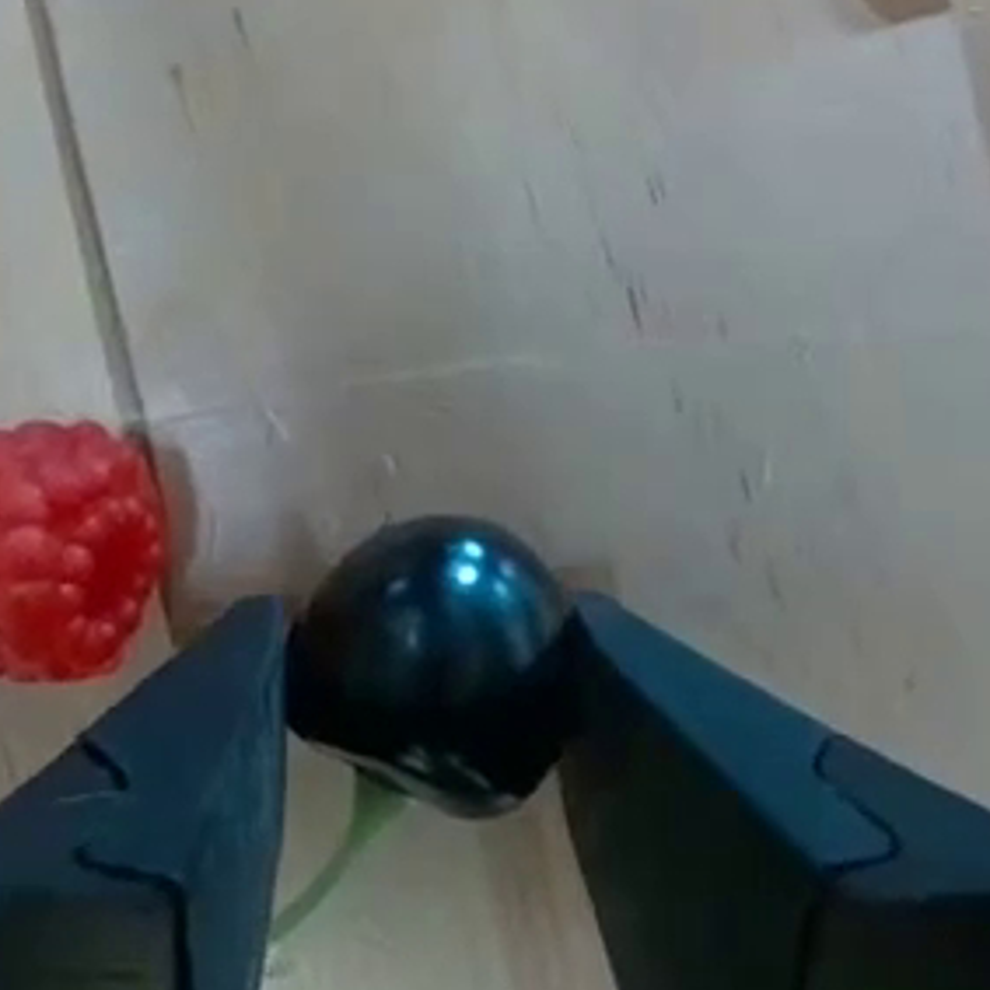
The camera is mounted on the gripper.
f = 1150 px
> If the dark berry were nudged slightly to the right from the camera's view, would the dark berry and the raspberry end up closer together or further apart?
further apart
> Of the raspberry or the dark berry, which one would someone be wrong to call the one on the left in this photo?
the dark berry
